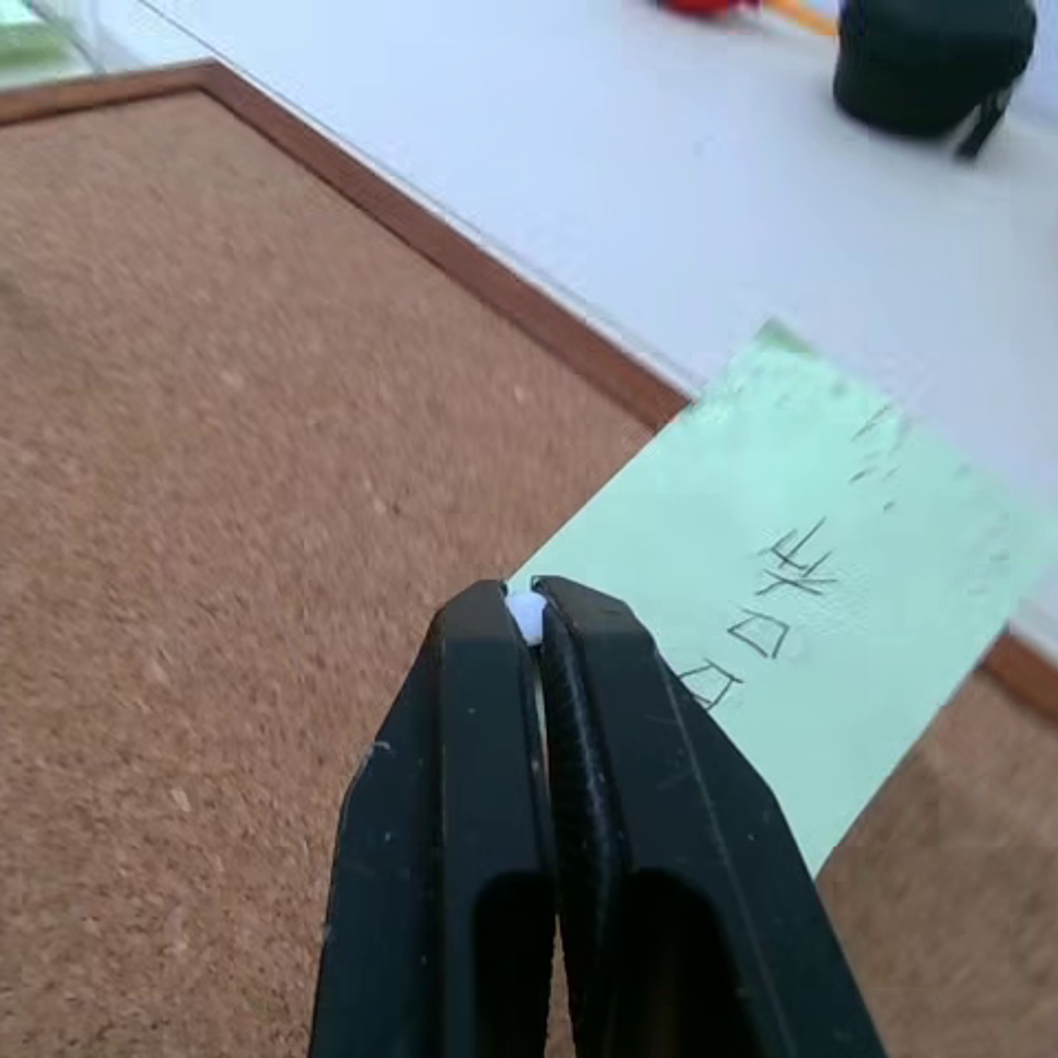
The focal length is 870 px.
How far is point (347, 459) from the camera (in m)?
0.203
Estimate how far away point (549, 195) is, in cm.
31.8
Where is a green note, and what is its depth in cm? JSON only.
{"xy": [814, 560], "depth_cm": 12.8}
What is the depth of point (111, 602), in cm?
16.7
